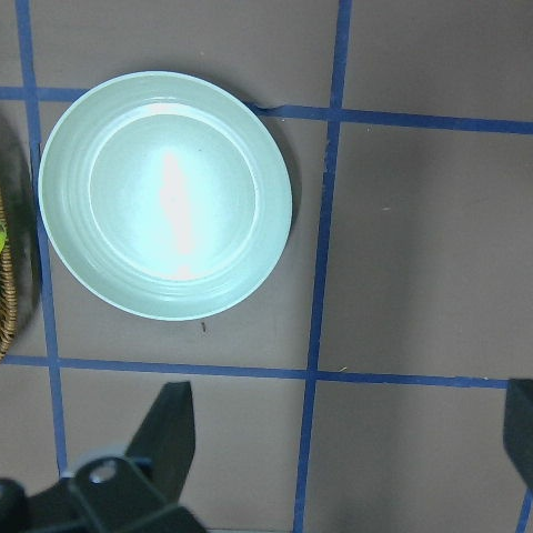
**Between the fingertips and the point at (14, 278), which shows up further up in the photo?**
The point at (14, 278).

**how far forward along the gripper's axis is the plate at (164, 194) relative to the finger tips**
27.5 centimetres.

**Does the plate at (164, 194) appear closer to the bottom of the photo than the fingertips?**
Nope.

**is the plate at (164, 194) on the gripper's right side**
Nope.

